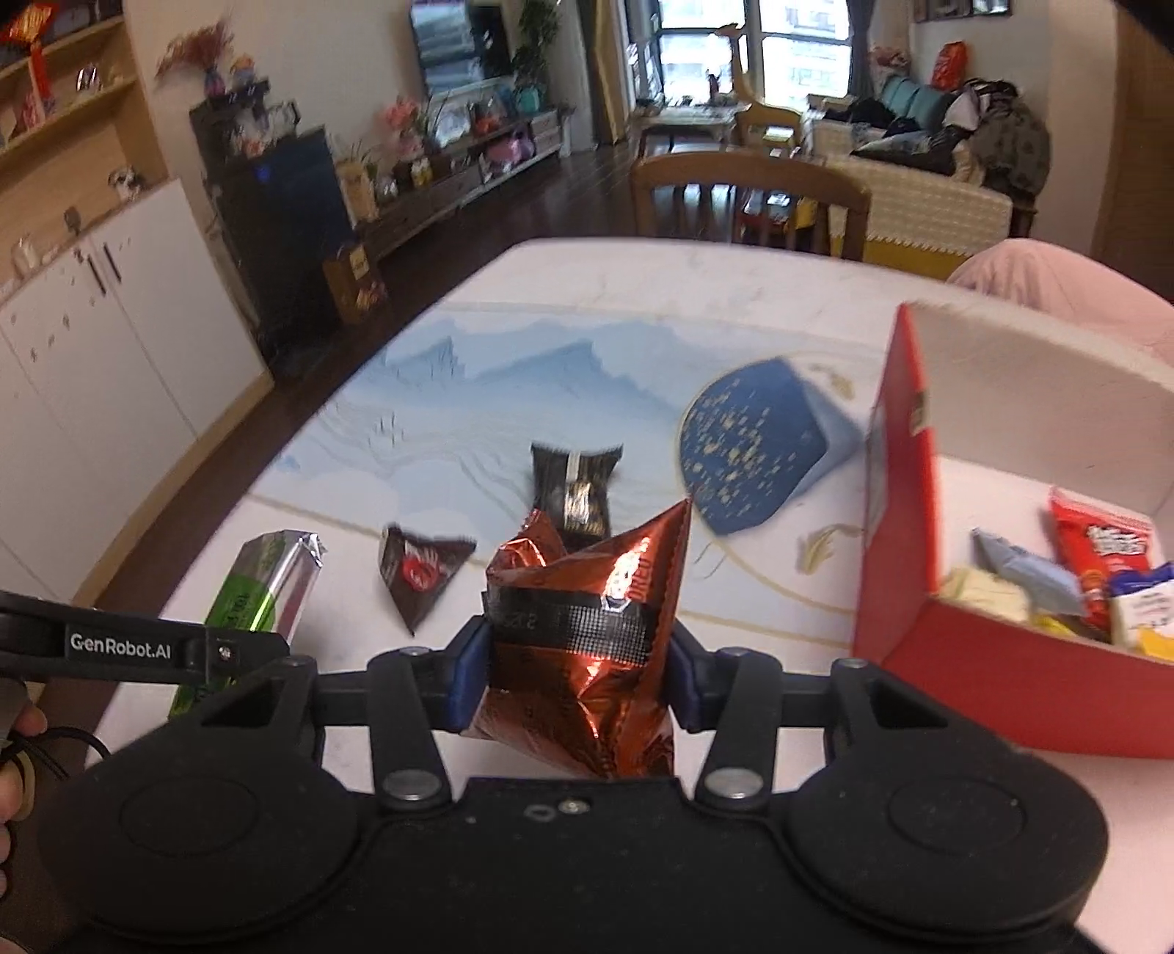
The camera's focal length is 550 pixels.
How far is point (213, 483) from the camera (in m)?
1.61
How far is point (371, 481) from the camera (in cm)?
37.8
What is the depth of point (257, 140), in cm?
160.4
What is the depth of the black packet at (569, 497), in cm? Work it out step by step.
Physical size ≈ 4.3 cm
Edges: (532, 497), (607, 499)
Apparent size = √((607 - 532)² + (499 - 497)²) = 75 px
Depth = focal length · physical size / apparent size = 550 · 4.3 / 75 = 31.5 cm
